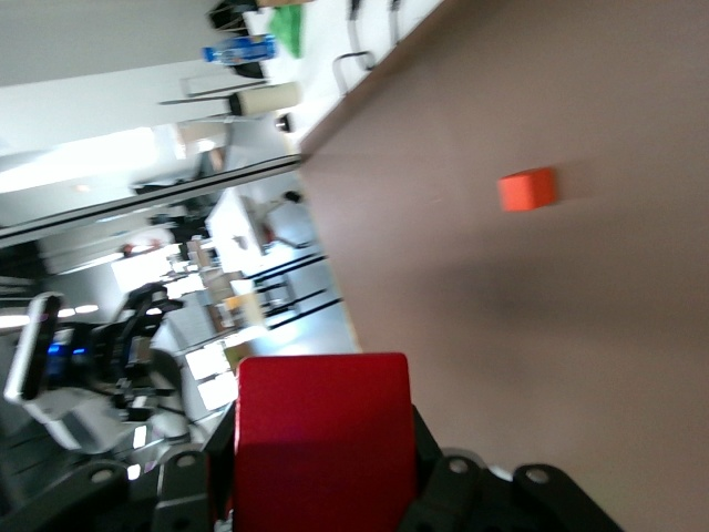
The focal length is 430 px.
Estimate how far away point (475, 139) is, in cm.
69.9
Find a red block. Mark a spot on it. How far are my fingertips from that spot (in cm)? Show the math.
Where the fingertips would meet: pixel (329, 424), depth ≈ 16.4 cm
Red block: pixel (326, 460), depth ≈ 11.8 cm
Ahead = object depth - fingertip depth = 11.8 - 16.4 = -4.6 cm
Right of the fingertips ≈ 0.2 cm
Down from the fingertips ≈ -0.7 cm
Total distance = sqrt(ahead^2 + right^2 + down^2) = sqrt((-4.6)^2 + 0.2^2 + (-0.7)^2) = 4.7 cm
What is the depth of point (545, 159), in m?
0.596
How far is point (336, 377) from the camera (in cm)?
12.7
